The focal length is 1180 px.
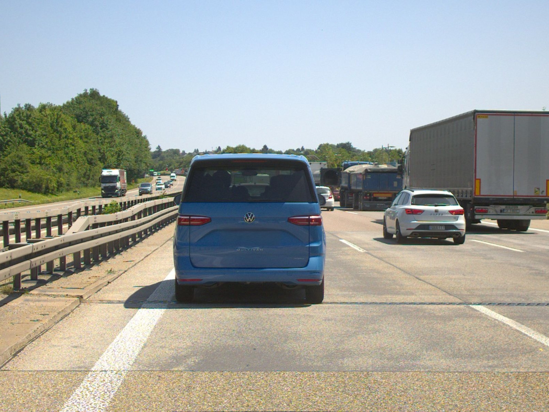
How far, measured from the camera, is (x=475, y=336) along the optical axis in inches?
453

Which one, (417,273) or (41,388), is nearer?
(41,388)

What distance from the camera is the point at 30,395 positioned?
8.24 metres

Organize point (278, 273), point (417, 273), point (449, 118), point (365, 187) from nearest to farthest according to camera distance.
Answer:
point (278, 273) < point (417, 273) < point (449, 118) < point (365, 187)

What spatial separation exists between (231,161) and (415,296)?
11.1 feet

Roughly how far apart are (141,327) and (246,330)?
1.08m

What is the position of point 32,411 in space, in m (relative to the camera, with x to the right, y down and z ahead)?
(-1.59, 1.34, 7.70)

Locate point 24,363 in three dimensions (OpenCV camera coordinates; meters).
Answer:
(-2.05, 1.28, 9.62)

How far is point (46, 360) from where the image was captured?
9755mm

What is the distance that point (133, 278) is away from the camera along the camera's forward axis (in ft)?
60.5

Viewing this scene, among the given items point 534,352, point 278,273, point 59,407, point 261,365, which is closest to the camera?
point 59,407

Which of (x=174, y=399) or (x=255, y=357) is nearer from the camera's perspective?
(x=174, y=399)

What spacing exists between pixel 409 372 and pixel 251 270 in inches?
181

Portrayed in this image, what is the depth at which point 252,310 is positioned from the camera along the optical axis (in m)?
13.5

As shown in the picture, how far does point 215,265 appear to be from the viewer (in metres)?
13.8

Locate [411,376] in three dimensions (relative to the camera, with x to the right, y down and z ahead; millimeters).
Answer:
(1063, 1316, 9162)

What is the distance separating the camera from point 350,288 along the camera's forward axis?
16.7m

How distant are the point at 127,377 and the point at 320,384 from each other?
1490 millimetres

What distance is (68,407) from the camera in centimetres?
787

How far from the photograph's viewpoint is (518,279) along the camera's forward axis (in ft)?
60.7

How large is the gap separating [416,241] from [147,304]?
16796mm

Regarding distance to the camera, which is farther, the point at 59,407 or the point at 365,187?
the point at 365,187

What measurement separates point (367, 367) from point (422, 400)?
144cm
